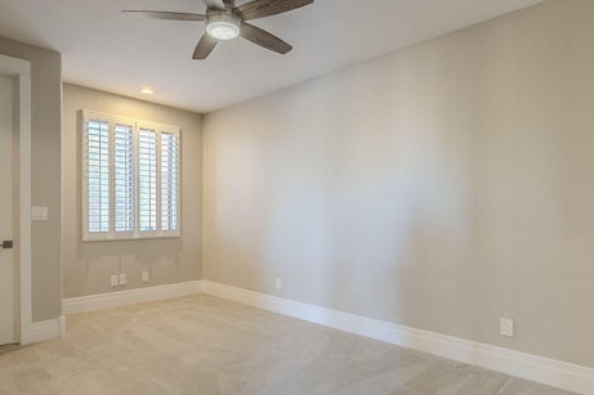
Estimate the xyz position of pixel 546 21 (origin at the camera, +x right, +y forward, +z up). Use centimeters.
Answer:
(174, 271, 123)

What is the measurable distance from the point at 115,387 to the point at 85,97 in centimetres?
342

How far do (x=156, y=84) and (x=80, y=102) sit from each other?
965 mm

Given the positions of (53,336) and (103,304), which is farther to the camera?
(103,304)

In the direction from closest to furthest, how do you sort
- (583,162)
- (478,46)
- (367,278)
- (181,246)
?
(583,162) → (478,46) → (367,278) → (181,246)

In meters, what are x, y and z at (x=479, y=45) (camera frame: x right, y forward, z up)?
(1.42, 3.00, 1.18)

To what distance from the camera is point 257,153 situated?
4776mm

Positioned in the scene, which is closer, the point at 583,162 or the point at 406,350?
the point at 583,162

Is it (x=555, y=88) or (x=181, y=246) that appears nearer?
(x=555, y=88)

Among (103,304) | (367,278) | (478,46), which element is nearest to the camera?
(478,46)

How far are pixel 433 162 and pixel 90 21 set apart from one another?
299 centimetres

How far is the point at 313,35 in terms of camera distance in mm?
3174

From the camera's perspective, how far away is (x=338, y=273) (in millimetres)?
3871

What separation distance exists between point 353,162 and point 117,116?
3.01m

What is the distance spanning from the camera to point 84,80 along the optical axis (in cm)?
417

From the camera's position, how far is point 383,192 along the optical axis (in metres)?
3.53

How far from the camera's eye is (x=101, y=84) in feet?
14.1

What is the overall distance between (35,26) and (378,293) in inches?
147

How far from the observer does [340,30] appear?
10.1 ft

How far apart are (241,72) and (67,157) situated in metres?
2.28

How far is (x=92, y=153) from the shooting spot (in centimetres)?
437

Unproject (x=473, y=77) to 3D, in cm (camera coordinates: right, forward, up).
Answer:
(139, 303, 94)

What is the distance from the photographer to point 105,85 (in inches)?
170
